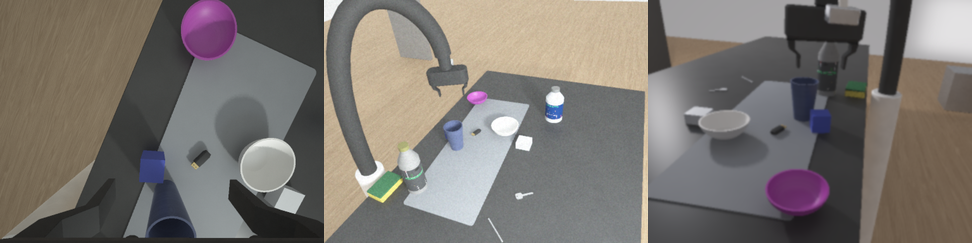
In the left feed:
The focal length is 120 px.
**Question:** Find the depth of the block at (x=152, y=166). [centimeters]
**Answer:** About 20 centimeters.

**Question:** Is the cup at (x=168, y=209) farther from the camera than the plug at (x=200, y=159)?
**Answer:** no

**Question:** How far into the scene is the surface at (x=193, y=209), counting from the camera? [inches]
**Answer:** It's roughly 10 inches from the lens.

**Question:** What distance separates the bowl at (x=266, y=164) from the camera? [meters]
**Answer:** 0.25 meters.

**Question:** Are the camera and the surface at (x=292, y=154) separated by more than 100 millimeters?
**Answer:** yes

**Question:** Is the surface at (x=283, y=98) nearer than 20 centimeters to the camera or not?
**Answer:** no

